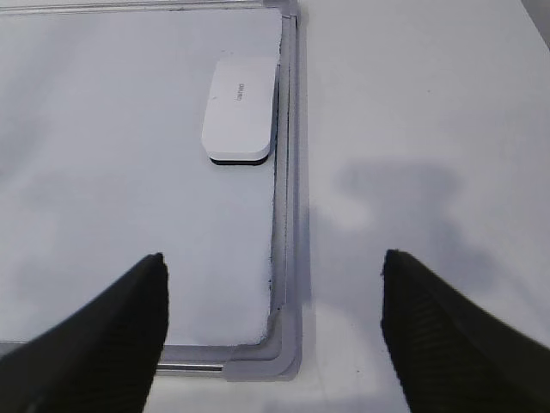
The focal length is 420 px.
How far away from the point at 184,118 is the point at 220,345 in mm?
228

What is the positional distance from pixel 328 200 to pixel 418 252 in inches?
3.22

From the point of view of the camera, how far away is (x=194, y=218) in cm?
34.8

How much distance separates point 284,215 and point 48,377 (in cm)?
28.3

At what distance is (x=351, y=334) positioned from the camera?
0.294 m

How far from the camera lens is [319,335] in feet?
0.966

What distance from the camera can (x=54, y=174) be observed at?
38.3 centimetres

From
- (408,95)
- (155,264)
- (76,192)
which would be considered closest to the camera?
(155,264)

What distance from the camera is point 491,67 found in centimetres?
44.6

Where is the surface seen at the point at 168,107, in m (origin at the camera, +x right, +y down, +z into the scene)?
(-0.109, -0.084, 0.428)

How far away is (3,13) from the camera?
0.543 metres

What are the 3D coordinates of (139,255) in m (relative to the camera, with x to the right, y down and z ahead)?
(-0.107, 0.051, 0.330)

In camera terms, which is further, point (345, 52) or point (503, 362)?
point (345, 52)

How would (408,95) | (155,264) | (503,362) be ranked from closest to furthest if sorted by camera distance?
(503,362) → (155,264) → (408,95)

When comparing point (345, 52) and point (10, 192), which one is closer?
point (10, 192)

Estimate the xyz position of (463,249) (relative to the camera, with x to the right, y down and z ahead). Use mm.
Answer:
(144, 45, 327)

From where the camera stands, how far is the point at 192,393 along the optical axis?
274 millimetres

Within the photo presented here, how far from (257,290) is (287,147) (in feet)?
0.458

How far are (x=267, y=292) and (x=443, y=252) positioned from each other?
0.455 feet

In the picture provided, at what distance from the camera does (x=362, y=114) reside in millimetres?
415

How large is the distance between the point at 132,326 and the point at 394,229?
0.917 ft

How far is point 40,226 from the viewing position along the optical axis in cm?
35.0
